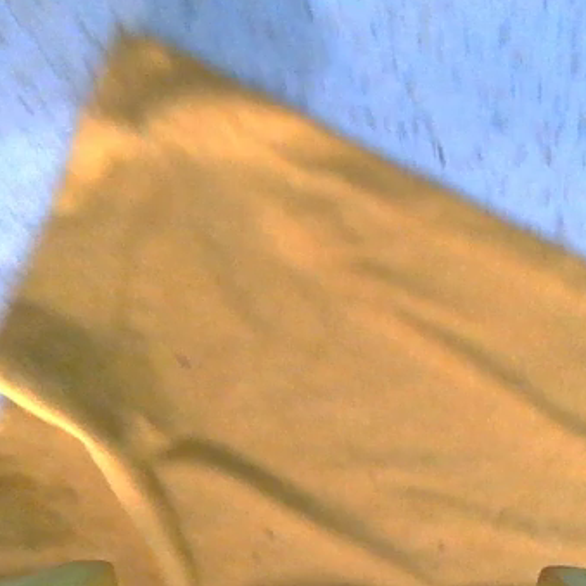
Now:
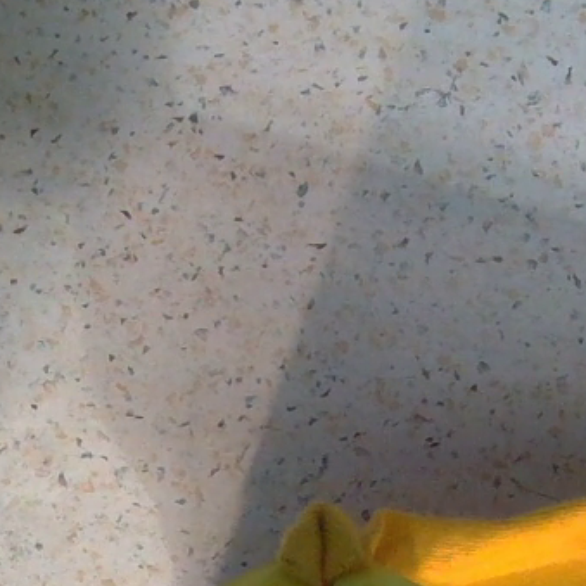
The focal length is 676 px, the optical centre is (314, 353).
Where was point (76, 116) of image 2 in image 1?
out of view
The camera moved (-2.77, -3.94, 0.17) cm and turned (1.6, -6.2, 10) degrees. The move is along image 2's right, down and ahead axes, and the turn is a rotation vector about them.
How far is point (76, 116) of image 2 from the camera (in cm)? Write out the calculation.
In image 1: out of view, so can't triangulate
Depth ≈ 19.2 cm
